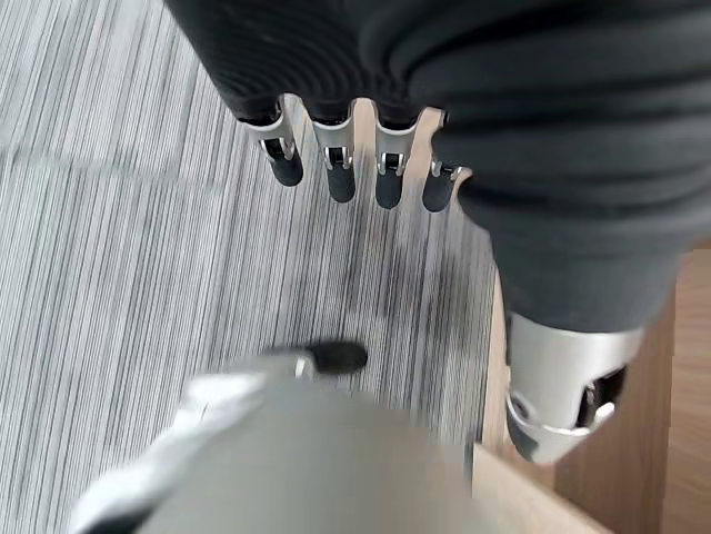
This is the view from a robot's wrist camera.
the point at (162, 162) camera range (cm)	58.5
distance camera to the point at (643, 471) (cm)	60.2
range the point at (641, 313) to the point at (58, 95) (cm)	81.3
